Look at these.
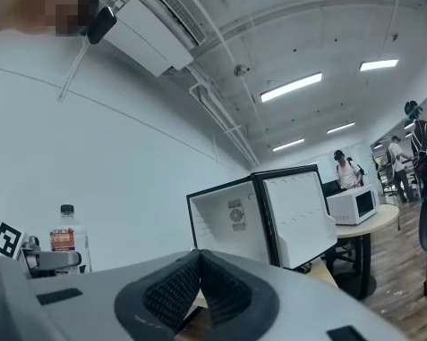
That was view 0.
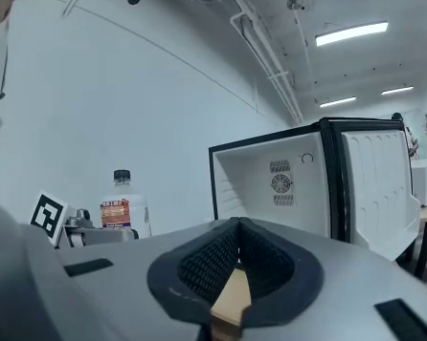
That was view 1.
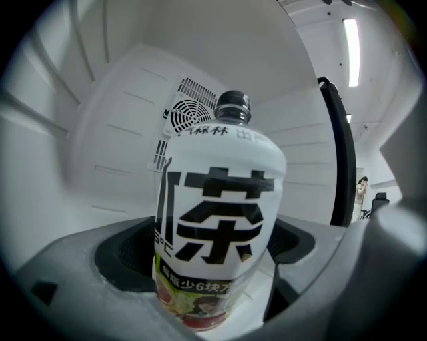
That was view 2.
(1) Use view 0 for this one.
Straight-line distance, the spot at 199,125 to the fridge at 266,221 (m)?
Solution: ~2.44 metres
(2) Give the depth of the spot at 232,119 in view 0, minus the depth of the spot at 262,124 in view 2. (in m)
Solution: 2.42 metres
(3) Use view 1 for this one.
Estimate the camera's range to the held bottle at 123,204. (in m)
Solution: ~0.22 metres
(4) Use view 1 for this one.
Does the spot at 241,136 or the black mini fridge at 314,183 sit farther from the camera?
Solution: The spot at 241,136
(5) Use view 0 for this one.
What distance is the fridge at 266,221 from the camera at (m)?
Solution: ~0.51 metres
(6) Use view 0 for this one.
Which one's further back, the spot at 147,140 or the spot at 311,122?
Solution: The spot at 311,122
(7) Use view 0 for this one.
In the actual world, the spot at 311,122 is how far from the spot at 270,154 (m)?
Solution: ~2.07 metres
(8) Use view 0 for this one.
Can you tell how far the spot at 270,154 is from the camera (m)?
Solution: ~5.34 metres
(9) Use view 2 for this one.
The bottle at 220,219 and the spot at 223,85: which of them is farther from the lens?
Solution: The spot at 223,85
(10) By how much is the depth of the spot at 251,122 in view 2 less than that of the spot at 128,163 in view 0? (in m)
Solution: 0.75 metres
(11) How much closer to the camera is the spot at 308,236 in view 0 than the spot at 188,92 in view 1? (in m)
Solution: 0.63 metres
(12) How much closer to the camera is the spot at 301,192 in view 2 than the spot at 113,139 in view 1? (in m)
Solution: 0.58 metres
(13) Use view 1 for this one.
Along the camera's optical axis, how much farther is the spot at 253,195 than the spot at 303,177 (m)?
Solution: ~0.17 metres
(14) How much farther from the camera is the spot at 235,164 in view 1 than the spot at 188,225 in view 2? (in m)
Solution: 0.57 metres
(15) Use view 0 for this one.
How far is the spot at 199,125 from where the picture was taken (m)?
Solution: ~2.64 metres
